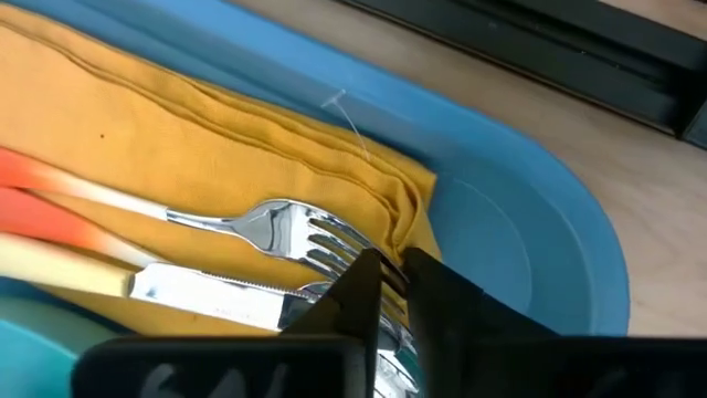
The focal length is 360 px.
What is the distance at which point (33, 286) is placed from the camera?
0.468 feet

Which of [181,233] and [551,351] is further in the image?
[181,233]

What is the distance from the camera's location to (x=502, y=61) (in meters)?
0.092

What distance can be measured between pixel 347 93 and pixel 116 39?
0.274 feet

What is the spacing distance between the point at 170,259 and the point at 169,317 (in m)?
0.026

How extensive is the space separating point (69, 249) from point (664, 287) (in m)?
0.208

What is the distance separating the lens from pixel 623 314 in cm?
10.1

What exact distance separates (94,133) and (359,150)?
0.094 meters

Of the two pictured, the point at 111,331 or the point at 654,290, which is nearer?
the point at 654,290

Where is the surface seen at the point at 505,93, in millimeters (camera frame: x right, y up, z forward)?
(45, 33, 107)

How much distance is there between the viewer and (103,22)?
4.56 inches

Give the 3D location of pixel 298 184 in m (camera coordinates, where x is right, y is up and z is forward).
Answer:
(-0.018, 0.006, 0.115)

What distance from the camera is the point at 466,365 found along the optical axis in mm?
60

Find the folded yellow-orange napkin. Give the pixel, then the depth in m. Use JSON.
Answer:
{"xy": [166, 166], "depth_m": 0.122}

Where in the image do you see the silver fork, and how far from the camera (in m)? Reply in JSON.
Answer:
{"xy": [294, 230], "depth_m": 0.118}

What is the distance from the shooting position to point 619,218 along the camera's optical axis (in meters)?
0.110

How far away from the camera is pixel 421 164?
0.112 metres

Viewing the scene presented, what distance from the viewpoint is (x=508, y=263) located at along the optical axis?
0.121 m
